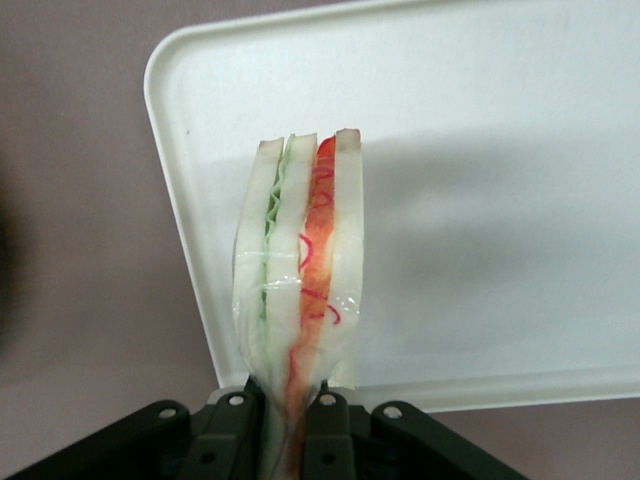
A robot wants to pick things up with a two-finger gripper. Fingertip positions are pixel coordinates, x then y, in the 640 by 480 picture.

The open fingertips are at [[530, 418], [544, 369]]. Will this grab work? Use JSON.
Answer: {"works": true}

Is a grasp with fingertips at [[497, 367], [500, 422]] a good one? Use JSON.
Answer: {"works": true}

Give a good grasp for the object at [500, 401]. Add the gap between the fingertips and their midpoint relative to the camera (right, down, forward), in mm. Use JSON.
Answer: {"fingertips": [[504, 410], [507, 381]], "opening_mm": 27, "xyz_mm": [136, 112, 286]}

